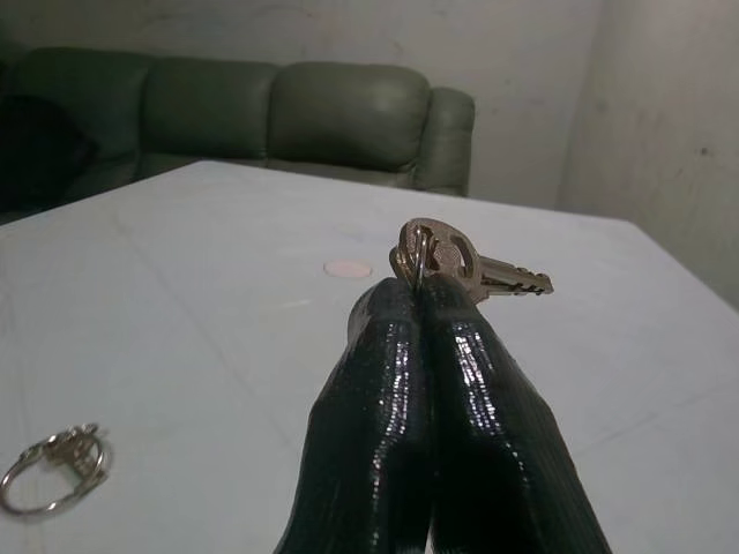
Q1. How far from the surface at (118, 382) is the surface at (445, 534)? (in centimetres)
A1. Approximately 27 centimetres

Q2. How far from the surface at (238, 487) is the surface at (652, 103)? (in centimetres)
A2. Approximately 109 centimetres

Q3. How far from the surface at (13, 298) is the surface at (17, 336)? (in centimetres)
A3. Approximately 6 centimetres

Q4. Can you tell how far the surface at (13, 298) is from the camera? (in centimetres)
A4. Approximately 36 centimetres

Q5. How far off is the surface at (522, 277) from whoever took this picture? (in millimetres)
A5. Approximately 138 millimetres

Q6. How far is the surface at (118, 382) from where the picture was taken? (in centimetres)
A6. Approximately 28 centimetres

